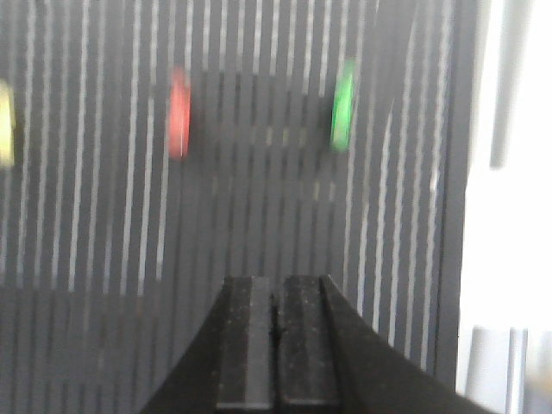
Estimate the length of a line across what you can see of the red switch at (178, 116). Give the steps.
Actual span ~ 8.5 cm
Edge pixels: (177, 158), (181, 69)
Apparent span = sqrt((181 - 177)**2 + (158 - 69)**2) = 89 px
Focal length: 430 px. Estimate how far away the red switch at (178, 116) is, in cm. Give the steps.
Depth = focal length * actual span / apparent span = 430 * 8.5 / 89 = 41.1 cm
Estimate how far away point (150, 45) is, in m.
0.409
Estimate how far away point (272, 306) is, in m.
0.099
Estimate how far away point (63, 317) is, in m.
0.405
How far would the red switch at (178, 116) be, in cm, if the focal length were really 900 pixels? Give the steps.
Depth = focal length * actual span / apparent span = 900 * 8.5 / 89 = 86.0 cm
